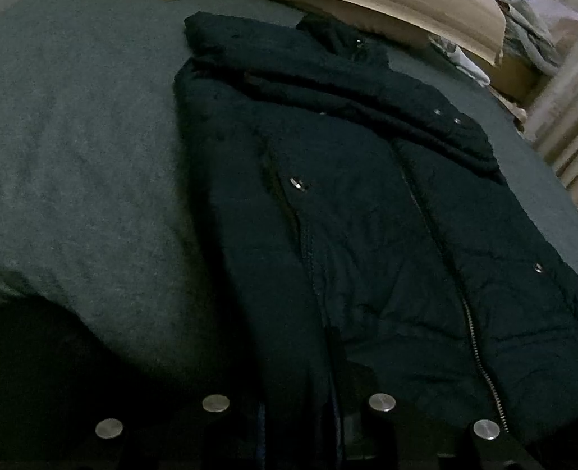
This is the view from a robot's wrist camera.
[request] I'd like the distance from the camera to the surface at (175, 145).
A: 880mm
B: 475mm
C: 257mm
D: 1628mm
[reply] C
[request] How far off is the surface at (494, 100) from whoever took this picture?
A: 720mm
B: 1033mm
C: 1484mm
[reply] B
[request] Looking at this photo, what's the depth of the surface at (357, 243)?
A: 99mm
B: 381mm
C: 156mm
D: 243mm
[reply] D
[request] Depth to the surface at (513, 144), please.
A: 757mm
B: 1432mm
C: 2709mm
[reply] A
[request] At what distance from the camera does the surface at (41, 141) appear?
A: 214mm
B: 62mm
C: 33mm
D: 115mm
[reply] A
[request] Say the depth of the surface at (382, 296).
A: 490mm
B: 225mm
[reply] B
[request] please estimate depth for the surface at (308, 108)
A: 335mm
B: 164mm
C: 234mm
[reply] A
